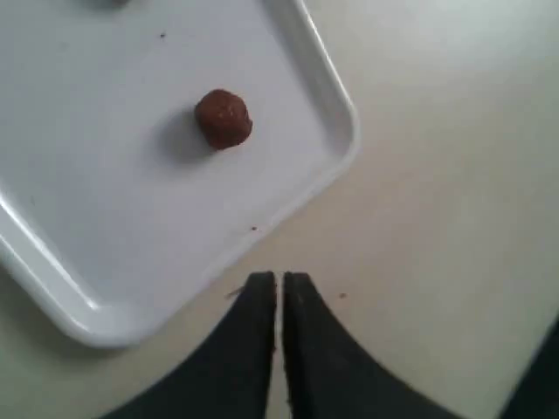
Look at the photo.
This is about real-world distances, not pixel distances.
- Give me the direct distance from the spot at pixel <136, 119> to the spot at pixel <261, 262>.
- 102 mm
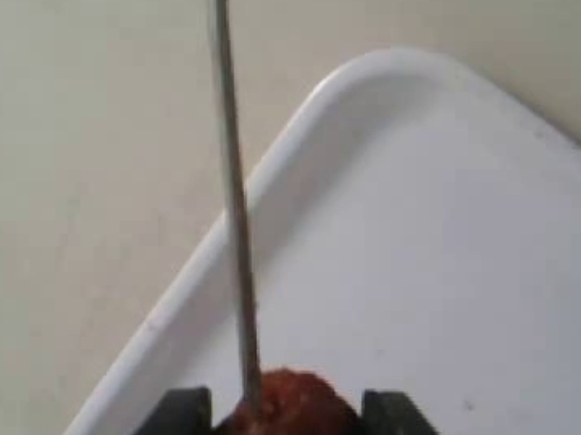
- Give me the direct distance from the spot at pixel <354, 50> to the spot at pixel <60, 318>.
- 127 mm
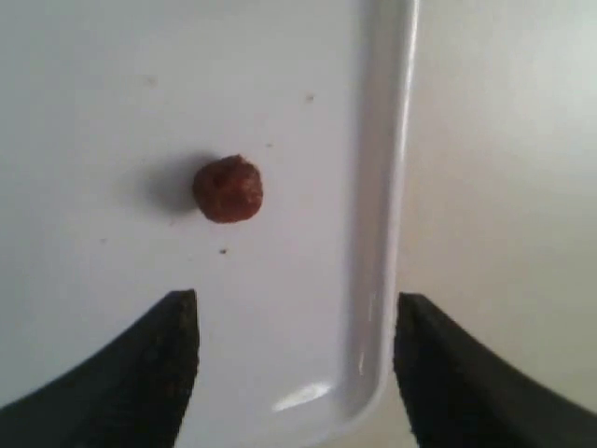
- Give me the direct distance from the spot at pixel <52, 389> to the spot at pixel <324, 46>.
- 147 mm
